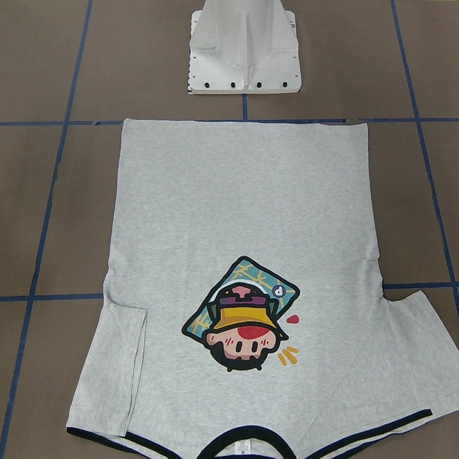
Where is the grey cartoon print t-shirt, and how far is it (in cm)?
(245, 311), 81.1 cm
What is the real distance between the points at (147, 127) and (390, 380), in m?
0.720
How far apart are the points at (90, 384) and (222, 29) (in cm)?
76.8
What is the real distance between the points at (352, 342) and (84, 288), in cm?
50.5
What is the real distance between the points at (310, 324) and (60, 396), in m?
0.445
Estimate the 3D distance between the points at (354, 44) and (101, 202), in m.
0.729
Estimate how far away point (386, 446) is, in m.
0.731
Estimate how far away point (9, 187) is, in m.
0.903
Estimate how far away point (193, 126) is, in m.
0.979
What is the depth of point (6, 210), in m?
0.882
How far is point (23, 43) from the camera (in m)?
1.071
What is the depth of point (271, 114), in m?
1.013
